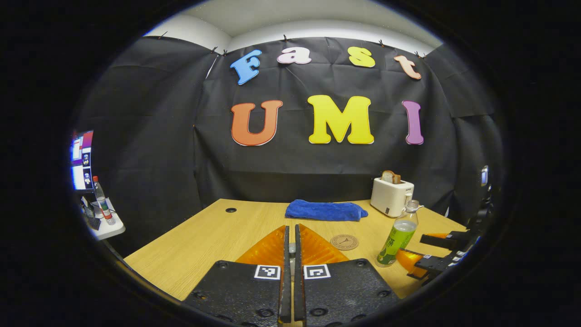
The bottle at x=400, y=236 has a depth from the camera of 185 mm.
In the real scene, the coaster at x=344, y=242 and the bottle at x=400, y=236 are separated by 200 mm, point to point.
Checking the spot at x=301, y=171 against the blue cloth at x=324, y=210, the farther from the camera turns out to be the spot at x=301, y=171.
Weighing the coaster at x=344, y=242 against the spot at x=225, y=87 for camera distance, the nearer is the coaster at x=344, y=242.
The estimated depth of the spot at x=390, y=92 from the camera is 567 mm.
